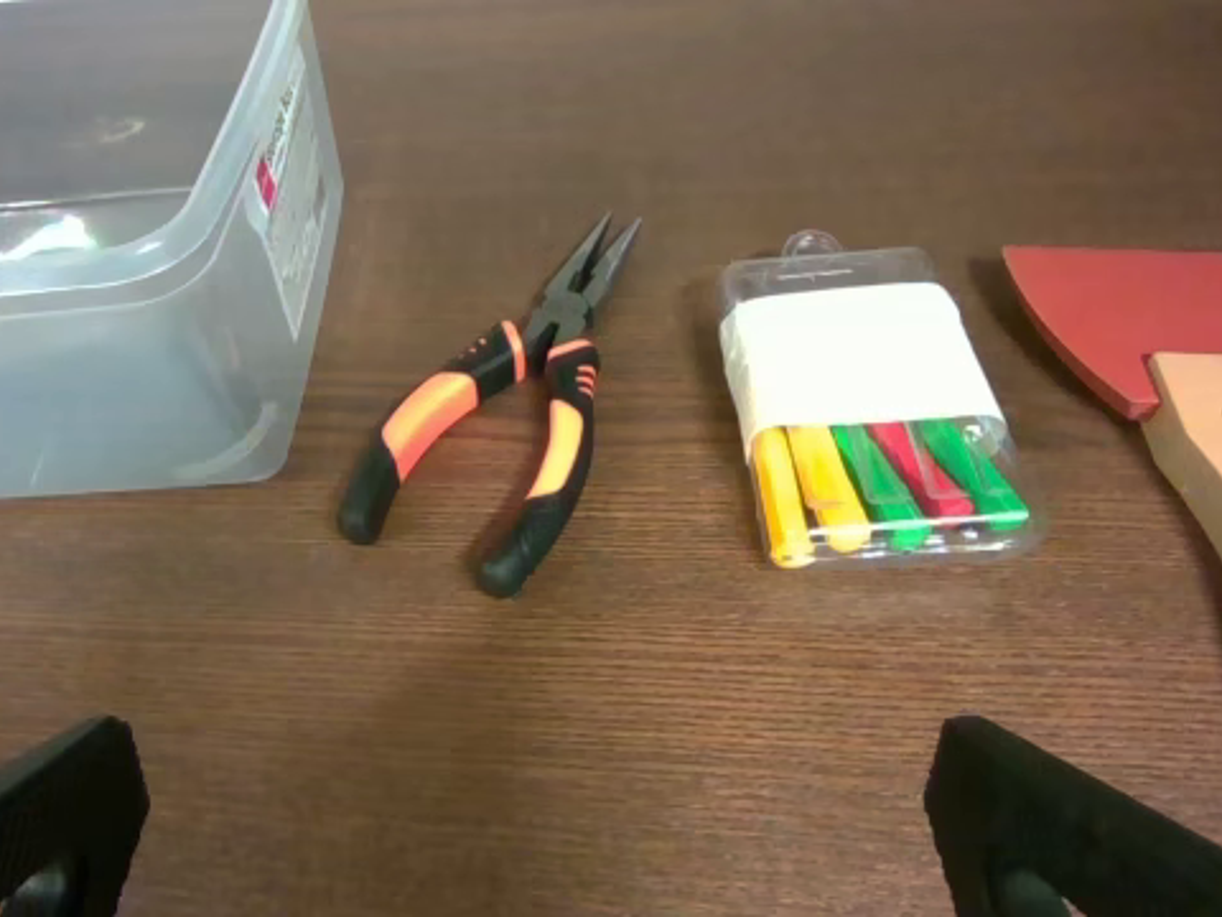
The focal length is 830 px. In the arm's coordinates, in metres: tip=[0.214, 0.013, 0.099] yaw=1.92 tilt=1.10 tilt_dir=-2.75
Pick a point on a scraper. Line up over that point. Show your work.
Scraper: at (1202, 334)
Going straight down, the gripper lands: below the picture
Offset right in the picture ≈ 0.203 m
Offset up in the picture ≈ 0.157 m
Picture right, in the arm's axes = (cos(yaw), sin(yaw)) = (cos(1.92), sin(1.92)) = (-0.342, 0.940)
Picture up, in the arm's axes = (-sin(yaw), cos(yaw)) = (-0.940, -0.342)
Move = offset right * picture right + offset up * picture up = 0.203 * (-0.342, 0.940) + 0.157 * (-0.940, -0.342) = (-0.217, 0.137) m
Goal = tip + move = (0.214, 0.013) + (-0.217, 0.137) = (-0.003, 0.150) m
Length of the move = sqrt((-0.217)^2 + 0.137^2) = 0.257 m
Already lined up (within 0.02 m)? 0.257 >= 0.02, so no
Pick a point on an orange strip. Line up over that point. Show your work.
Orange strip: at (439, 403)
Going straight down, the gripper lands: below the picture
Offset right in the picture ≈ -0.035 m
Offset up in the picture ≈ 0.140 m
Picture right, in the arm's axes = (cos(yaw), sin(yaw)) = (cos(1.92), sin(1.92)) = (-0.342, 0.940)
Picture up, in the arm's axes = (-sin(yaw), cos(yaw)) = (-0.940, -0.342)
Move = offset right * picture right + offset up * picture up = -0.035 * (-0.342, 0.940) + 0.140 * (-0.940, -0.342) = (-0.120, -0.081) m
Goal = tip + move = (0.214, 0.013) + (-0.120, -0.081) = (0.094, -0.068) m
Length of the move = sqrt((-0.120)^2 + (-0.081)^2) = 0.145 m
Already lined up (within 0.02 m)? 0.145 >= 0.02, so no
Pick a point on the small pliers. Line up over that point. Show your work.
Small pliers: at (546, 347)
Going straight down, the gripper lands: below the picture
Offset right in the picture ≈ -0.002 m
Offset up in the picture ≈ 0.171 m
Picture right, in the arm's axes = (cos(yaw), sin(yaw)) = (cos(1.92), sin(1.92)) = (-0.342, 0.940)
Picture up, in the arm's axes = (-sin(yaw), cos(yaw)) = (-0.940, -0.342)
Move = offset right * picture right + offset up * picture up = -0.002 * (-0.342, 0.940) + 0.171 * (-0.940, -0.342) = (-0.160, -0.060) m
Goal = tip + move = (0.214, 0.013) + (-0.160, -0.060) = (0.054, -0.047) m
Length of the move = sqrt((-0.160)^2 + (-0.060)^2) = 0.171 m
Already lined up (within 0.02 m)? 0.171 >= 0.02, so no
